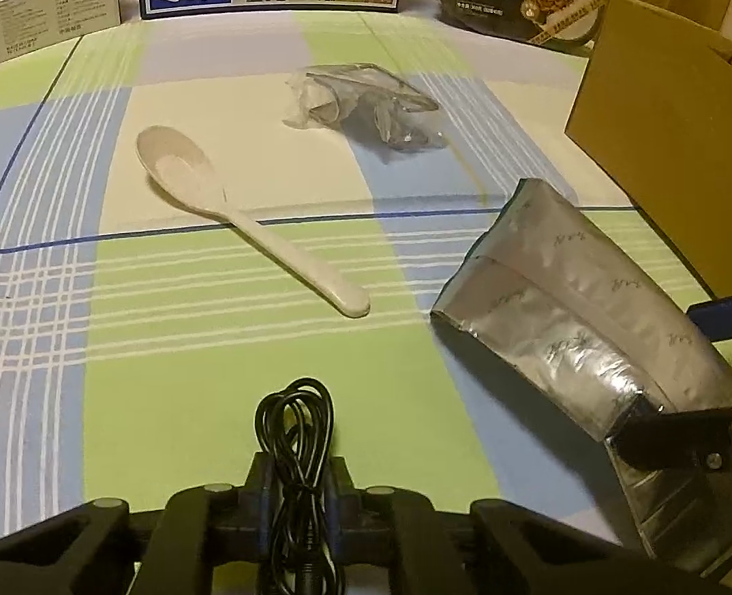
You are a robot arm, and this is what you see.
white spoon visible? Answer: yes
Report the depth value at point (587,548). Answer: Roughly 74 millimetres from the viewpoint.
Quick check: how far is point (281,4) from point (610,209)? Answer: Best guess: 381 millimetres.
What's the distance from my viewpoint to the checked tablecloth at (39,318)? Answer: It's 190 millimetres away.
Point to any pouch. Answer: (550,313)
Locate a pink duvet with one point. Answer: I can't spot any pink duvet.
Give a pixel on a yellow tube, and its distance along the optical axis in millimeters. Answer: I can't find the yellow tube in this picture.
